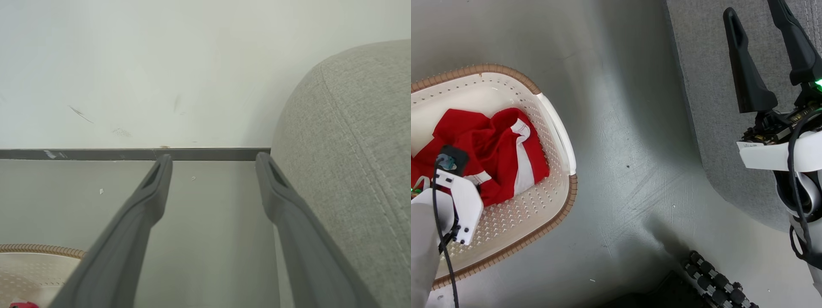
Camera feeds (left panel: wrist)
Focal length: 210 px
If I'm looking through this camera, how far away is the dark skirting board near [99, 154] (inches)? roughly 23.9 in
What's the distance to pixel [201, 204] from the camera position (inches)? roughly 19.0 in
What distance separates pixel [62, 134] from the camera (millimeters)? roughly 567 mm
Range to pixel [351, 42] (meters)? roughly 0.310 m
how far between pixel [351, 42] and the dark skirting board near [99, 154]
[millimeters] roughly 625 mm
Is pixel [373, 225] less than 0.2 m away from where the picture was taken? yes
